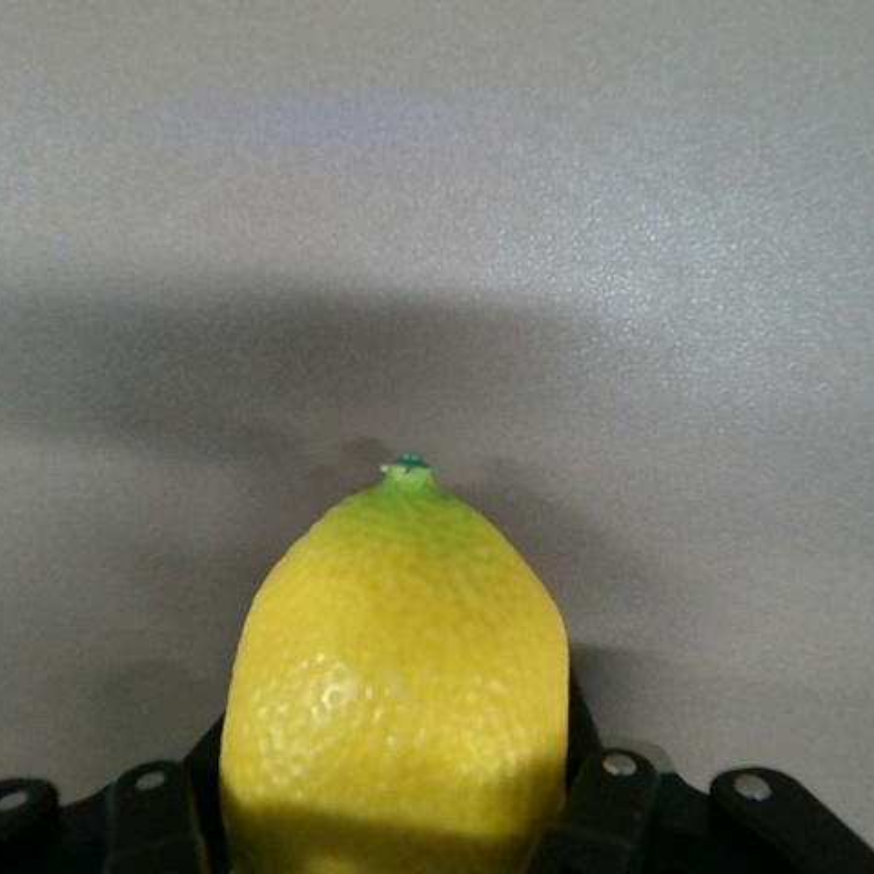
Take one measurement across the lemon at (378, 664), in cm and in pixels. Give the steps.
Physical size ≈ 5.4 cm
Endpoints: (235, 664), (567, 664)
Size in the image = 567 − 235 = 332 px
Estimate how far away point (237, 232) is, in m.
0.139
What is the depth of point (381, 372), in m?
0.143
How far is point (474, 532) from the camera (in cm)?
12.0
